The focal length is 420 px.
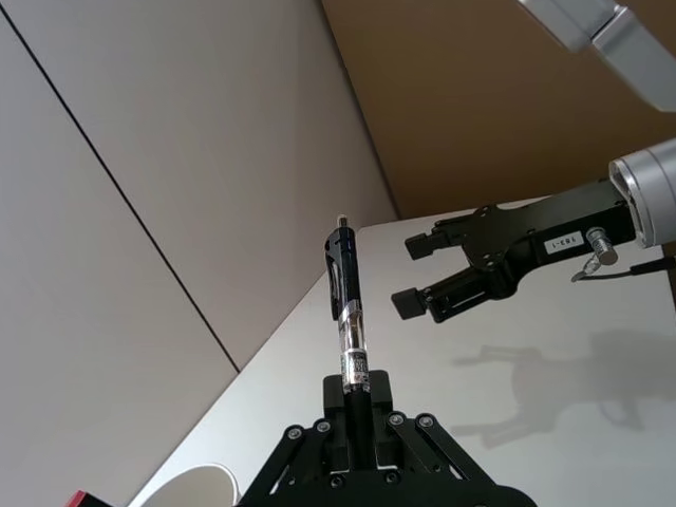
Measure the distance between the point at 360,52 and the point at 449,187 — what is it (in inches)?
12.48

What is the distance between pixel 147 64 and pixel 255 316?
1.208ft

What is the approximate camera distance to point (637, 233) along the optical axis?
0.801 feet

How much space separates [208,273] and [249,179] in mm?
161

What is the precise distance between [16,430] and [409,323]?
42.9 centimetres

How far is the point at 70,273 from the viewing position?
43.2cm

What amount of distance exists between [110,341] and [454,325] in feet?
1.305

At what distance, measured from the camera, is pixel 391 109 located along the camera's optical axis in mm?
820

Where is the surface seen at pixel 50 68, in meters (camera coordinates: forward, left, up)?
(0.430, 0.303, 0.187)

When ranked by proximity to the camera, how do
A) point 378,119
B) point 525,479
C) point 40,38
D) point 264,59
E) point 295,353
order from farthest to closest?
point 378,119, point 264,59, point 295,353, point 40,38, point 525,479

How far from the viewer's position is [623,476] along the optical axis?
29.4 cm

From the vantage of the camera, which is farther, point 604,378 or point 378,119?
point 378,119

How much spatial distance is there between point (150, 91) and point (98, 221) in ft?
0.581

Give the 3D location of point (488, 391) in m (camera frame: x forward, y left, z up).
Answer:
(0.404, -0.144, -0.141)

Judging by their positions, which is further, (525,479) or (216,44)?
(216,44)

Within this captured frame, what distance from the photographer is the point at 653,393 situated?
0.338 m

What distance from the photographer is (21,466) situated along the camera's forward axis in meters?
0.385

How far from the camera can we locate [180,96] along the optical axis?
1.794 feet

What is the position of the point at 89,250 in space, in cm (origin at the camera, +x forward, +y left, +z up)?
(44.9, 27.3, -0.4)

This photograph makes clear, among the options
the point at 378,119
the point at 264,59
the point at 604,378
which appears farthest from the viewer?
the point at 378,119

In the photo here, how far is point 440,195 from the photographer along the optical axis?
2.884 ft

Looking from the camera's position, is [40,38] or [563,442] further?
[40,38]

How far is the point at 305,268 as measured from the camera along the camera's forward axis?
728 mm
